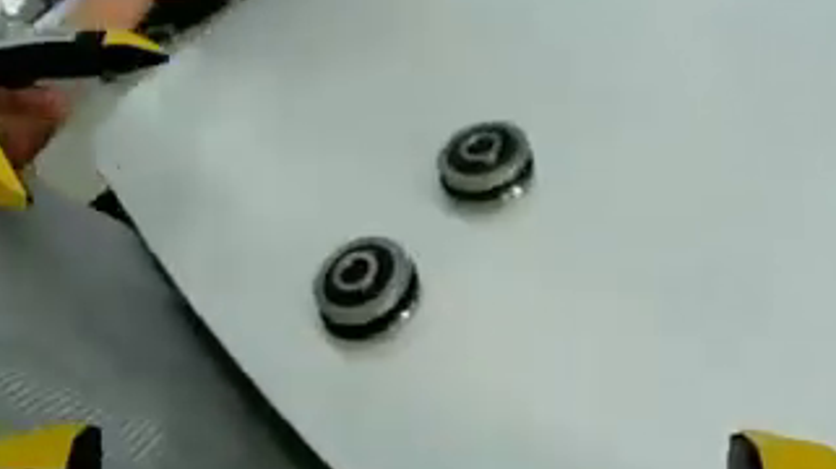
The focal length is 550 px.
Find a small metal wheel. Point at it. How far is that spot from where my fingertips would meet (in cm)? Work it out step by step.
Where the fingertips would meet: pixel (431, 417), depth ≈ 12.5 cm
Small metal wheel: pixel (365, 282), depth ≈ 21.7 cm
Ahead = object depth − fingertip depth = 21.7 − 12.5 = 9.2 cm
Right of the fingertips ≈ -2.4 cm
Down from the fingertips ≈ -1.5 cm
Total distance = √(ahead² + right² + down²) = √(9.2² + (-2.4)² + (-1.5)²) = 9.6 cm
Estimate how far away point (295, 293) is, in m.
0.251
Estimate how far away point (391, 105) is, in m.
0.352
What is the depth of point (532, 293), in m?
0.210
